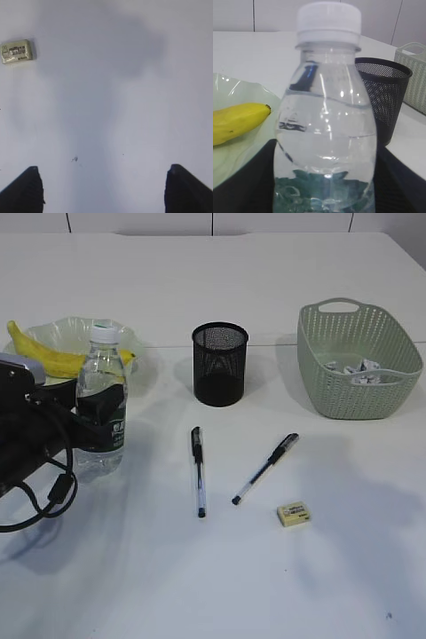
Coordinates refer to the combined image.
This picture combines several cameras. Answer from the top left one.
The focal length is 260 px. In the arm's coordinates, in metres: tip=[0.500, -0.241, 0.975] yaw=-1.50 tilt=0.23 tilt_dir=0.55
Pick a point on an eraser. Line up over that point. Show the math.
Eraser: pixel (15, 52)
Going straight down, the gripper lands at: (116, 104)
Offset right in the picture: about -0.111 m
Offset up in the picture: about 0.058 m
Picture right, in the arm's axes = (cos(yaw), sin(yaw)) = (cos(-1.50), sin(-1.50)) = (0.071, -0.997)
Picture up, in the arm's axes = (-sin(yaw), cos(yaw)) = (0.997, 0.071)
Move = offset right * picture right + offset up * picture up = -0.111 * (0.071, -0.997) + 0.058 * (0.997, 0.071) = (0.050, 0.115) m
Target = tip + move = (0.500, -0.241) + (0.050, 0.115) = (0.550, -0.126) m
Length of the move = sqrt(0.050^2 + 0.115^2) = 0.125 m
Already lined up (within 0.02 m)? 0.125 >= 0.02, so no
